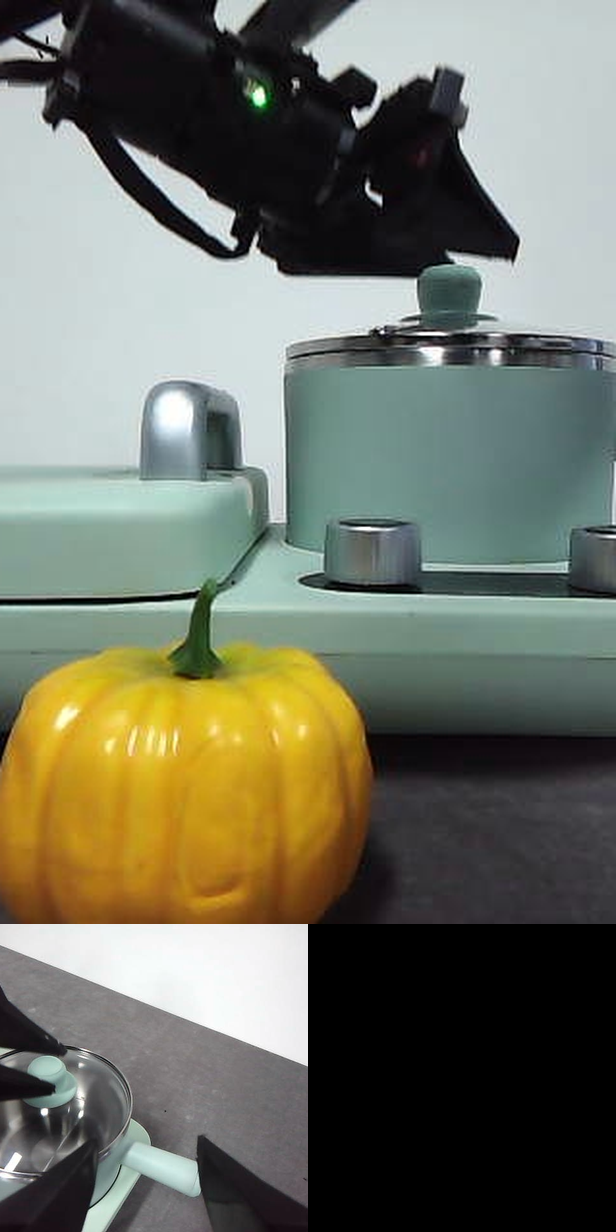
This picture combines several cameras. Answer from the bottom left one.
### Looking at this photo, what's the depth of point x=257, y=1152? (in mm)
452 millimetres

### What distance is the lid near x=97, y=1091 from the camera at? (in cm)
31.6 centimetres

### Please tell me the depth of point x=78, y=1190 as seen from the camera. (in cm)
9.6 centimetres

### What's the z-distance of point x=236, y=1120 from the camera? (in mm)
496 millimetres

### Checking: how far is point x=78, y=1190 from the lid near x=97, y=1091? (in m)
0.224 metres

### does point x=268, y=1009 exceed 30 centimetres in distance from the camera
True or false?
true

